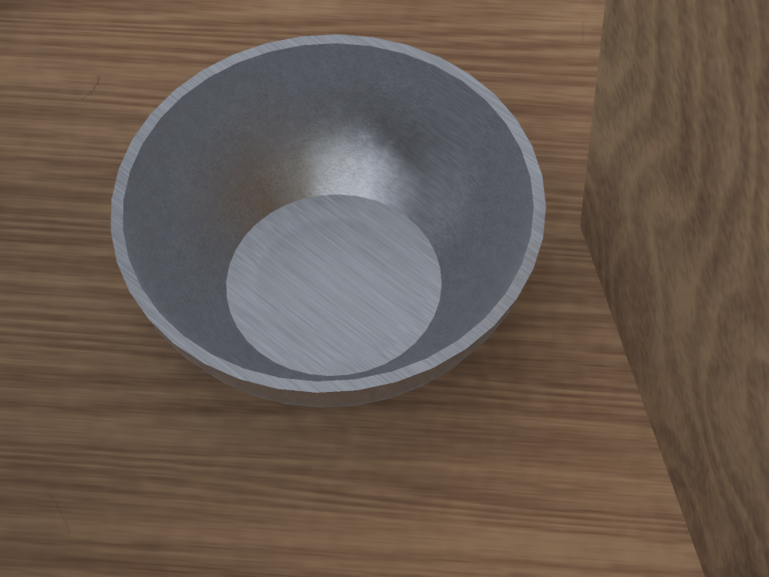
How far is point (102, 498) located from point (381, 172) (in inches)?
4.59

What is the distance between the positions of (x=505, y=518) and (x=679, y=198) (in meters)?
0.102

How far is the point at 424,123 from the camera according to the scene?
531 mm

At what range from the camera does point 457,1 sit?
584 mm

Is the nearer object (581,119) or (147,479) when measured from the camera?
(147,479)

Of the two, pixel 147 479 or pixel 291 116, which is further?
pixel 291 116

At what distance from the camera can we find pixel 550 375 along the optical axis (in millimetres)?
515

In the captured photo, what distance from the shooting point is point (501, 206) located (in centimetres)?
51.5

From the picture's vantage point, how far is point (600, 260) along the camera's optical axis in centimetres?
52.5

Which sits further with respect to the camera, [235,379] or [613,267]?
[613,267]

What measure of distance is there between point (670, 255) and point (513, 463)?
7.8 centimetres

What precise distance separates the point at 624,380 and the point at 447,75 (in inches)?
3.59

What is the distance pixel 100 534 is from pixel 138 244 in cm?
7.3

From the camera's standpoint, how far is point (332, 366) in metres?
0.513

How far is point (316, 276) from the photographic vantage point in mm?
528

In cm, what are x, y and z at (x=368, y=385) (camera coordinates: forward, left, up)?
(46.7, 0.4, -2.3)

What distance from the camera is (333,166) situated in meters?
0.541

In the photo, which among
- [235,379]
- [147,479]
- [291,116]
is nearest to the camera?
[235,379]

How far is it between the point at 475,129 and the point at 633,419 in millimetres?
86

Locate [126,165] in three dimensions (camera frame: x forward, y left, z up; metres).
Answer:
(0.503, 0.065, 0.031)

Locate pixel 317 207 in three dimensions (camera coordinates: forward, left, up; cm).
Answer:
(54.0, 1.8, 2.2)

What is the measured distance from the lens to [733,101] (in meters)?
0.382

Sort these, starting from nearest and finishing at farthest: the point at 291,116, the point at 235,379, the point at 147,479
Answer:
the point at 235,379
the point at 147,479
the point at 291,116
